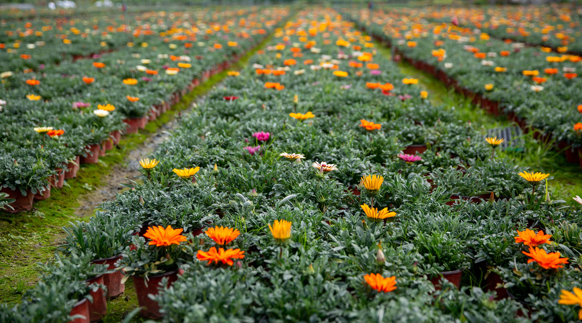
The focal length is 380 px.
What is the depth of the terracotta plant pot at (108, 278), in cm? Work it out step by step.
Edge pixels: (106, 258), (115, 297)
Real span: about 20.8 cm
Span in the image = sqrt((115 - 106)^2 + (297 - 258)^2) = 40 px
Distance = focal length * real span / span in the image = 380 * 20.8 / 40 = 197.6 cm
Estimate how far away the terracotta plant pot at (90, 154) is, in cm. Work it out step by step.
Edge pixels: (80, 155), (99, 155)
Real span: about 17.6 cm
Span in the image = 99 - 80 = 19 px
Distance = focal length * real span / span in the image = 380 * 17.6 / 19 = 352.0 cm
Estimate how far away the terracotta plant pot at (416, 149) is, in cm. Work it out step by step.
Edge pixels: (403, 150), (426, 149)
Real span: about 20.7 cm
Span in the image = sqrt((426 - 403)^2 + (150 - 149)^2) = 23 px
Distance = focal length * real span / span in the image = 380 * 20.7 / 23 = 342.0 cm
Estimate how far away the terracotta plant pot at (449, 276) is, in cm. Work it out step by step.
Edge pixels: (431, 280), (461, 279)
Real span: about 14.6 cm
Span in the image = sqrt((461 - 431)^2 + (280 - 279)^2) = 30 px
Distance = focal length * real span / span in the image = 380 * 14.6 / 30 = 184.9 cm
